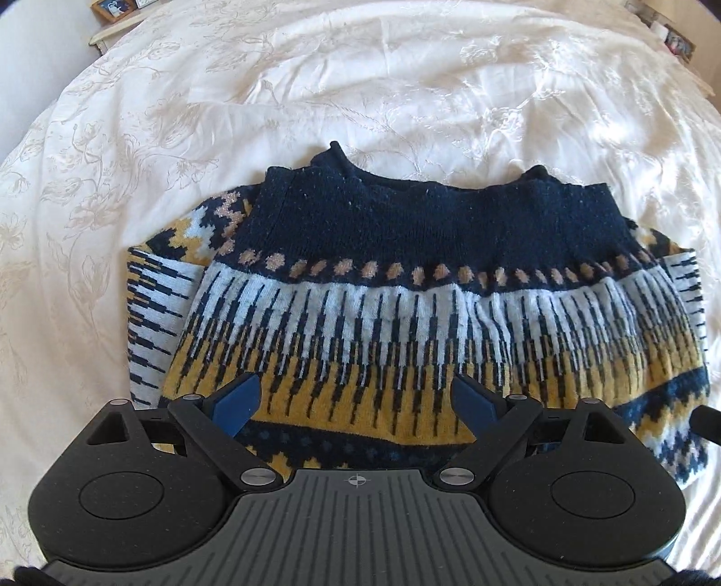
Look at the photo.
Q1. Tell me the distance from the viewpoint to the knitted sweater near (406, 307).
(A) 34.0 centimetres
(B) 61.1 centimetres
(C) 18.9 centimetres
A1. C

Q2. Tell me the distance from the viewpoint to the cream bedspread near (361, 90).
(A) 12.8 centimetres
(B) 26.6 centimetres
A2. B

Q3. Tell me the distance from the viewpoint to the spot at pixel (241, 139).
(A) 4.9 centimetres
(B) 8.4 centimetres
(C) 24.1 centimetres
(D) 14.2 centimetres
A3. C

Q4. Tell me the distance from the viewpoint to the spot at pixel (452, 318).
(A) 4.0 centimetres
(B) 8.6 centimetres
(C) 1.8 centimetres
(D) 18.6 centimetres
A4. D

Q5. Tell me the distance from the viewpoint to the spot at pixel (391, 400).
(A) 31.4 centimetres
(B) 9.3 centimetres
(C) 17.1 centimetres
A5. C

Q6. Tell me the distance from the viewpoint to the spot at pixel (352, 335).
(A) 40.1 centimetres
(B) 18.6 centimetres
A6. B

